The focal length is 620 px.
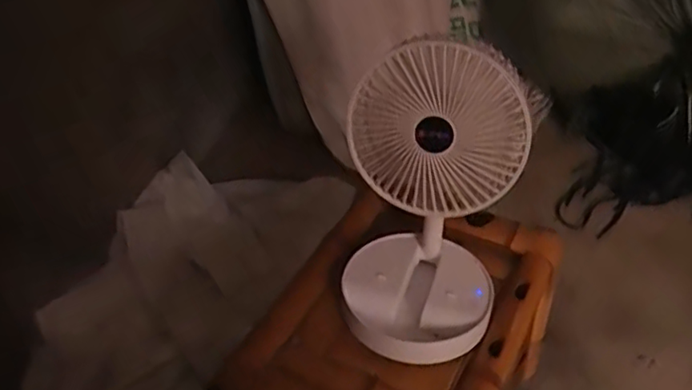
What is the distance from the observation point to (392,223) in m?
0.750

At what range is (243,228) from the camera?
1.151m

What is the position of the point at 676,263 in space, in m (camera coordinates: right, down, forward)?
(0.545, 0.113, 1.014)

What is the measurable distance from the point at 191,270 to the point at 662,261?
0.784 meters

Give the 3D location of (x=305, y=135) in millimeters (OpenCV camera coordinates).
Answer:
(-87, -128, 1324)

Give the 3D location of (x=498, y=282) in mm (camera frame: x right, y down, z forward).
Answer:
(175, 100, 706)

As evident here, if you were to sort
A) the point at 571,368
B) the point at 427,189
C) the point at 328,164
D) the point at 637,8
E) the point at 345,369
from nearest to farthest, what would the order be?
the point at 427,189 → the point at 345,369 → the point at 571,368 → the point at 637,8 → the point at 328,164

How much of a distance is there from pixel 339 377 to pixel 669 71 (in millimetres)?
775

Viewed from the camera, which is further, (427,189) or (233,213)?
(233,213)

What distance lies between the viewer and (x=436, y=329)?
2.085 feet

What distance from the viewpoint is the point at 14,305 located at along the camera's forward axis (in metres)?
0.896

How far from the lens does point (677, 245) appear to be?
1042 mm

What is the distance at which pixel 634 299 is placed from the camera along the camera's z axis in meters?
0.972

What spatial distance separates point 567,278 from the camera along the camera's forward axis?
3.276 feet

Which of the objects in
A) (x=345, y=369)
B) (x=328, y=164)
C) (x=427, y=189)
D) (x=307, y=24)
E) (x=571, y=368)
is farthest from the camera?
(x=328, y=164)

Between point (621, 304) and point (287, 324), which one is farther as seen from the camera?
point (621, 304)

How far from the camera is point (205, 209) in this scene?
1097 millimetres

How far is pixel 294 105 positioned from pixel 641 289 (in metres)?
0.748

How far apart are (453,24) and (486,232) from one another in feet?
2.097

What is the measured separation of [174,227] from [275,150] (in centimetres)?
40.2

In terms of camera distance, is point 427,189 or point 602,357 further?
point 602,357

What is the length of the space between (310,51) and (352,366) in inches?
27.63

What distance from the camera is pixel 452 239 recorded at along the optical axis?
0.727 m
